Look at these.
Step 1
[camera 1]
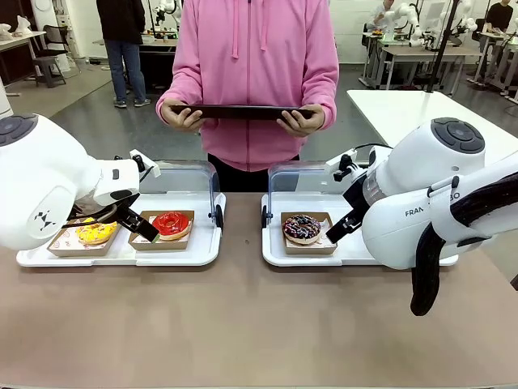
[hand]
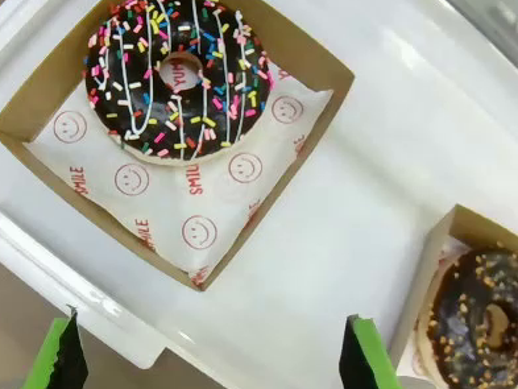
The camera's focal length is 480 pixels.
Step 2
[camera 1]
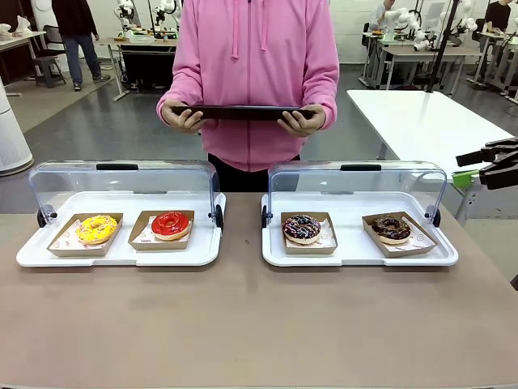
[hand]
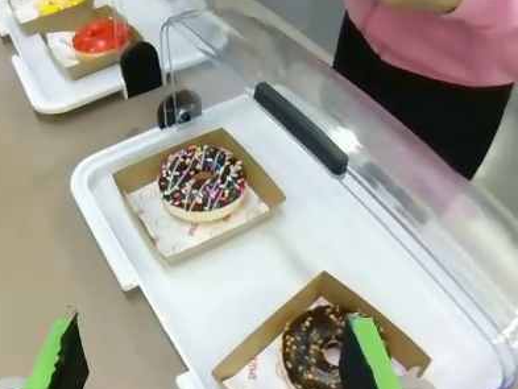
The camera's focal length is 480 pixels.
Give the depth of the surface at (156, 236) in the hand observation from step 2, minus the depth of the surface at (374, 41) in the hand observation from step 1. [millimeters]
188
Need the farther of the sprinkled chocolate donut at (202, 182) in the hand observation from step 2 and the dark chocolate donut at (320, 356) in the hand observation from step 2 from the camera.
sprinkled chocolate donut
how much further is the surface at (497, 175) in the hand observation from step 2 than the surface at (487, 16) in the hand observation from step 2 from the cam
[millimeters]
1379
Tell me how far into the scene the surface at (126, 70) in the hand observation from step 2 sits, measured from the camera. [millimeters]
602
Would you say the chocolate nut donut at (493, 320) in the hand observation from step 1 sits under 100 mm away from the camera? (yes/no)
no
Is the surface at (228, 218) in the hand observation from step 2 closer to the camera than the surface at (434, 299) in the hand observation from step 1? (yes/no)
no
